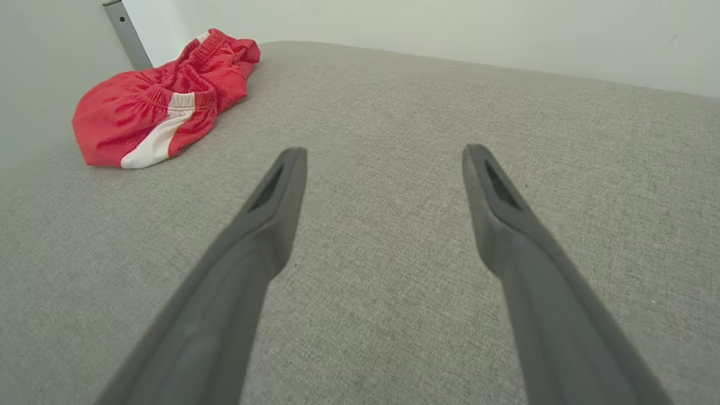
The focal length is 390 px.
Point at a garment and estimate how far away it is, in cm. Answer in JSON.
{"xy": [158, 114], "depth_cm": 33.7}
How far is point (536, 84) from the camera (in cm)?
35.9
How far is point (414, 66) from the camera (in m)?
0.43
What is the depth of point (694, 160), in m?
0.24
